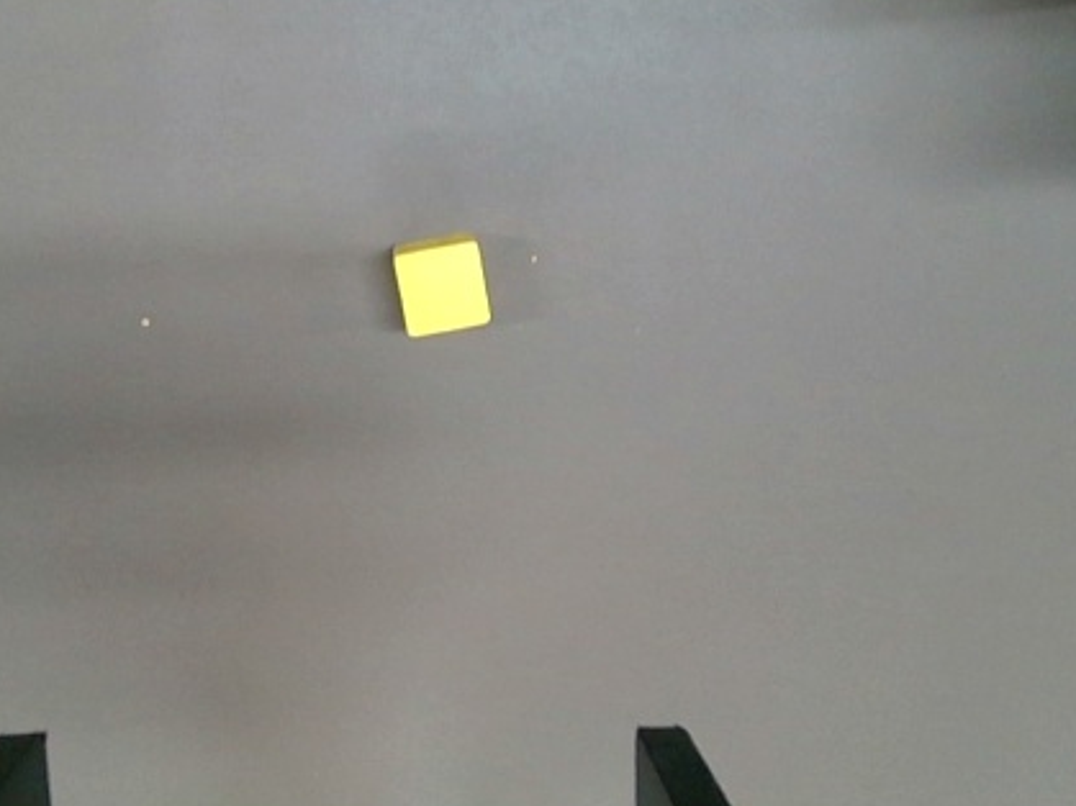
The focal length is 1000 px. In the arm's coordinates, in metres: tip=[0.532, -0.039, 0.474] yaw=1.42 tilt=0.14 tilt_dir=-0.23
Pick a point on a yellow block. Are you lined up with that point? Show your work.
Yellow block: at (440, 273)
Going straight down, the gripper lands at: (392, 290)
Offset right in the image ≈ 0.028 m
Offset up in the image ≈ 0.016 m
Image right, in the arm's axes = (cos(yaw), sin(yaw)) = (cos(1.42), sin(1.42)) = (0.150, 0.989)
Image up, in the arm's axes = (-sin(yaw), cos(yaw)) = (-0.989, 0.150)
Move = offset right * image right + offset up * image up = 0.028 * (0.150, 0.989) + 0.016 * (-0.989, 0.150) = (-0.012, 0.030) m
Target = tip + move = (0.532, -0.039) + (-0.012, 0.030) = (0.520, -0.009) m
Distance to move = sqrt((-0.012)^2 + 0.030^2) = 0.032 m
Lined up (within 0.02 m)? 0.032 >= 0.02, so no
